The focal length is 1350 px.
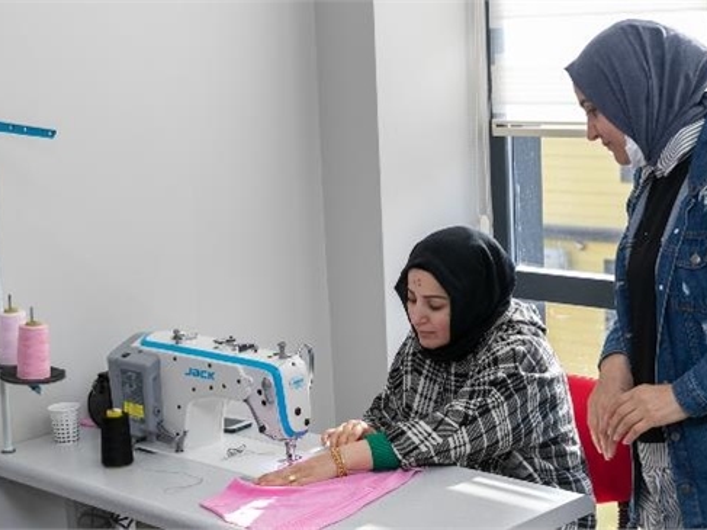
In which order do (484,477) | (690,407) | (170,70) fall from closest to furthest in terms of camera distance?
(690,407)
(484,477)
(170,70)

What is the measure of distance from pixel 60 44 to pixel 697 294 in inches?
60.3

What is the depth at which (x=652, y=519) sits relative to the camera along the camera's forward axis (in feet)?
7.11

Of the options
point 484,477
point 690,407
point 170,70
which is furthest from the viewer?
point 170,70

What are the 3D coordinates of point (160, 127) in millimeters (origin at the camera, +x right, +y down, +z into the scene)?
(-444, -318, 3132)

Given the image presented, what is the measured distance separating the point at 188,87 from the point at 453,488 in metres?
1.29

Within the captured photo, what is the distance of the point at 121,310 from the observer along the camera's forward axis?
3083 millimetres

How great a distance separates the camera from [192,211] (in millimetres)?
3224

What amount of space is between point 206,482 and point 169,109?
1.00 metres

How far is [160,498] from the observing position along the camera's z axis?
244 cm

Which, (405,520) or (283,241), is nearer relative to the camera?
(405,520)

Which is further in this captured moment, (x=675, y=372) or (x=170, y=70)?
(x=170, y=70)

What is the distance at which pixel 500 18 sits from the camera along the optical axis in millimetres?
3500

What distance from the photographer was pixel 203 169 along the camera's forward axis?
324 cm

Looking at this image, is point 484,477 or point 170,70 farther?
point 170,70

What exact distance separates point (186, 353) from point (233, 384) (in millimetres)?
159

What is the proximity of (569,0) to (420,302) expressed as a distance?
109cm

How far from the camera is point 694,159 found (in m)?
2.03

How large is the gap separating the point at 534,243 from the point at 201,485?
1.43m

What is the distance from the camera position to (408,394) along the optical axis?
2.69 m

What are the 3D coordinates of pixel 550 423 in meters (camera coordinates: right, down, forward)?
(0.37, 0.29, 2.51)

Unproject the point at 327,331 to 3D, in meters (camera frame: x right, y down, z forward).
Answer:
(-0.07, 0.18, 3.61)

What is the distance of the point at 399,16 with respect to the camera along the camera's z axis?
3400 millimetres
